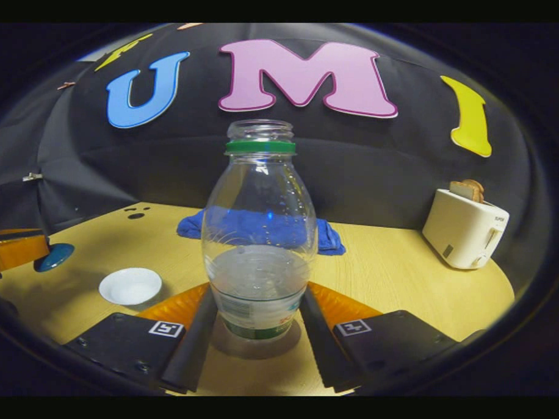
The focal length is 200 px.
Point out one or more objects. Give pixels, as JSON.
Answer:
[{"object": "white teacup", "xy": [130, 286]}, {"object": "white toaster", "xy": [467, 229]}]

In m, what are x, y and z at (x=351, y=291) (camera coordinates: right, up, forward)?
(0.112, -0.136, 0.254)

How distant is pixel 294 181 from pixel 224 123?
38.9 cm

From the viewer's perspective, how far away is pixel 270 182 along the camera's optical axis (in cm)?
8.9

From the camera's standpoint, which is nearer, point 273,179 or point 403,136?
point 273,179

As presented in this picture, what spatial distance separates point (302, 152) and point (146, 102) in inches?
17.56

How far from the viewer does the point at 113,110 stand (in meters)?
0.319

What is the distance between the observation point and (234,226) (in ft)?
0.284

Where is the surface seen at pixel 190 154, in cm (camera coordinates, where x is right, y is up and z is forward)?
(-22.9, 16.5, 45.1)

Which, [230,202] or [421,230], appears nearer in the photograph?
[230,202]

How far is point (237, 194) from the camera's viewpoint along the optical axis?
8.7 centimetres

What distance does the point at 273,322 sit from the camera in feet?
0.350

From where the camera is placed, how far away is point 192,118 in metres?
0.395

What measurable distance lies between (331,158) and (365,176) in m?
0.100

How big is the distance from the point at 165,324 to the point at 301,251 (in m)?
0.080

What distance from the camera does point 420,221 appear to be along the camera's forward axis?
463 millimetres

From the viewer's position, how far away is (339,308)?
99 mm

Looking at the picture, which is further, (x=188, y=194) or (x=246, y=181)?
(x=188, y=194)
